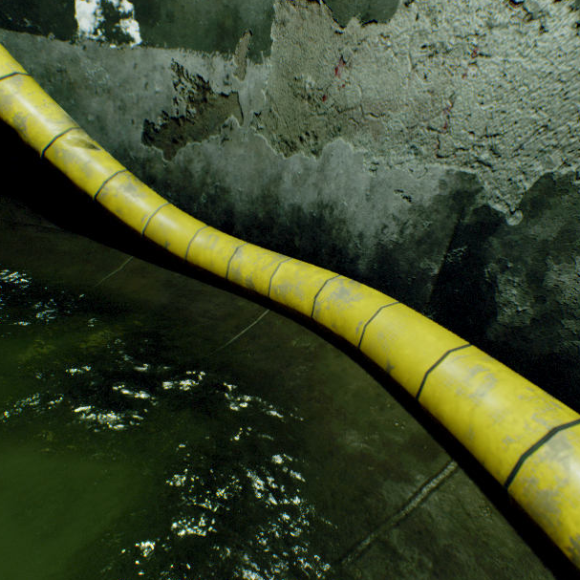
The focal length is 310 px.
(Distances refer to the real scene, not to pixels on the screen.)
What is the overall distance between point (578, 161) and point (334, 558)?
6.13ft

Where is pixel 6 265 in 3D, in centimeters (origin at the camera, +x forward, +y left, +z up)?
(293, 269, 24)

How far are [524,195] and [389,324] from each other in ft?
2.94

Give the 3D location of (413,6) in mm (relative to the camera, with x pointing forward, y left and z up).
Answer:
(1772, -725, 1671)

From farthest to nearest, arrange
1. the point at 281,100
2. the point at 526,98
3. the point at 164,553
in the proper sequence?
the point at 281,100 → the point at 526,98 → the point at 164,553

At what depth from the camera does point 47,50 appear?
2.90 metres

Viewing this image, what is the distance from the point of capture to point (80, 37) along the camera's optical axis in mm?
2836

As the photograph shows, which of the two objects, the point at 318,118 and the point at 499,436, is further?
the point at 318,118

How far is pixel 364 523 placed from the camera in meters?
1.29

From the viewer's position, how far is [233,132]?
9.13 feet

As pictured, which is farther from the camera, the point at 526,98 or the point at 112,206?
the point at 112,206

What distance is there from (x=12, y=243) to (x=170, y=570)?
3.44 metres

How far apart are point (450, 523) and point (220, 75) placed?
3419 millimetres

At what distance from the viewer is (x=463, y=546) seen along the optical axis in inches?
46.0

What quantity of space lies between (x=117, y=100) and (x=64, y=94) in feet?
1.76

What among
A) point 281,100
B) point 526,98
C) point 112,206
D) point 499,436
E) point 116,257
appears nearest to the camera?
point 499,436

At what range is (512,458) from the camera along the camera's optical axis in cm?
108

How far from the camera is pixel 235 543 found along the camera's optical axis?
120 centimetres

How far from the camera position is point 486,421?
118cm

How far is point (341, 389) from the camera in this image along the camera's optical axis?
1.89m

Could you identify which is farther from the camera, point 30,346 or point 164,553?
point 30,346

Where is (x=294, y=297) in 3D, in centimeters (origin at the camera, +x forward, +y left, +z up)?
(226, -4, -6)

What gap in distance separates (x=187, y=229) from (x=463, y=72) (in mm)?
2241
